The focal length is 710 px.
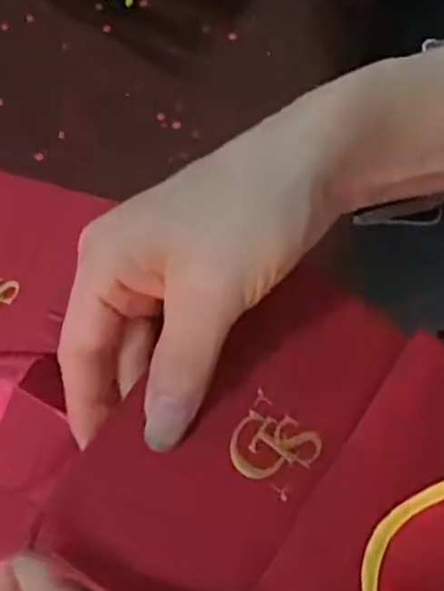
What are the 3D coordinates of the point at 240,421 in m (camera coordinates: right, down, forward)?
(0.006, 0.043, 0.241)

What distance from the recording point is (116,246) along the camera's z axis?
219 mm

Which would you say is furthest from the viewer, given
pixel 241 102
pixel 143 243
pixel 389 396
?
pixel 241 102

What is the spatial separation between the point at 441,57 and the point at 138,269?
0.461ft

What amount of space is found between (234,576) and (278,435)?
0.159ft

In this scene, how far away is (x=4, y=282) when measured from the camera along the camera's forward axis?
1.098 ft

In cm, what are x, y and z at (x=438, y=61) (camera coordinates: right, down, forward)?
(8.0, -8.6, 26.0)

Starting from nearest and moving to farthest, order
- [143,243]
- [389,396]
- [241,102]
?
[143,243], [389,396], [241,102]

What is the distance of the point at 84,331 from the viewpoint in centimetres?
22.2

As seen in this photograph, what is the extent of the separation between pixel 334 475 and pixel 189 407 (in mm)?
60

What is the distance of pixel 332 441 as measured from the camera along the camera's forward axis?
0.25 m

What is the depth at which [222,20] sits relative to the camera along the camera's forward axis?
18.17 inches

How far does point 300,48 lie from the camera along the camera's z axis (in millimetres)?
432

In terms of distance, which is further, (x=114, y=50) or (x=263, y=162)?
(x=114, y=50)

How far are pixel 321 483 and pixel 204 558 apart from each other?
4.7 cm

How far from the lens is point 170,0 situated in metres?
0.47

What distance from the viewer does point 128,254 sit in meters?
0.22

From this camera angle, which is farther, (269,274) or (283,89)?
(283,89)

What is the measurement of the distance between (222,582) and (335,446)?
0.196 feet

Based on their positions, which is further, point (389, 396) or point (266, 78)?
point (266, 78)

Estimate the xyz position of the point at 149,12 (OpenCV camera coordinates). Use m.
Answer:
(-0.048, -0.188, 0.470)

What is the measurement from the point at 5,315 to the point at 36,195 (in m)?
0.07

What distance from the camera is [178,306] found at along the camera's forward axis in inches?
8.70
